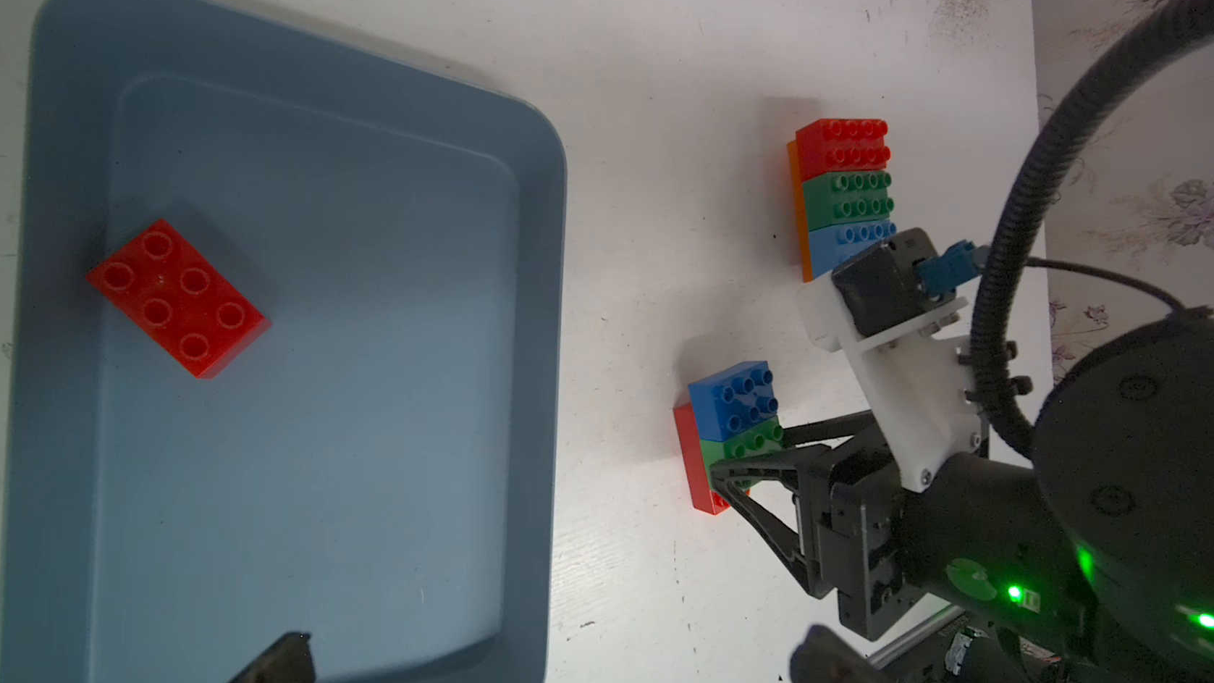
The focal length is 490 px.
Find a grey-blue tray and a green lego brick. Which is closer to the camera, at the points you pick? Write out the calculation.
Grey-blue tray: pixel (322, 493), depth: about 22.2 cm
Green lego brick: pixel (843, 197), depth: about 32.3 cm
Comparison: 22.2 < 32.3
Closer: grey-blue tray
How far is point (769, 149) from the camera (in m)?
0.345
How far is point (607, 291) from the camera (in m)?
0.287
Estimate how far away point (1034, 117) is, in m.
0.526
